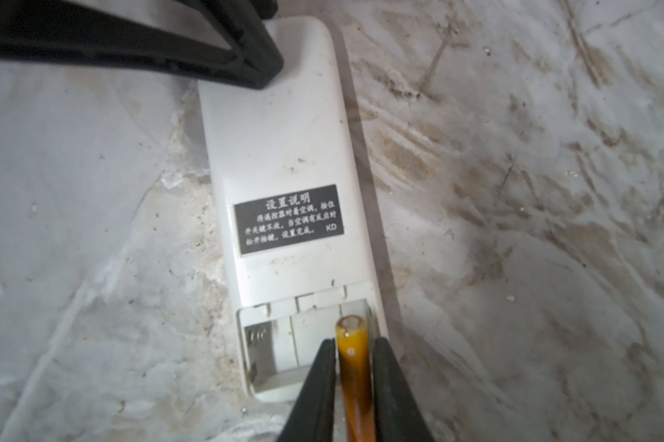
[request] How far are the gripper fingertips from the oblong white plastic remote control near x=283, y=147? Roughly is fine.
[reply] 0.07 m.
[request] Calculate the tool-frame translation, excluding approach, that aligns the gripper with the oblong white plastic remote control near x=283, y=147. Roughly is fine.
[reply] Left 0.02 m / up 0.06 m.
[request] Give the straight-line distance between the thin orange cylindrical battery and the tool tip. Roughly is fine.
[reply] 0.01 m.
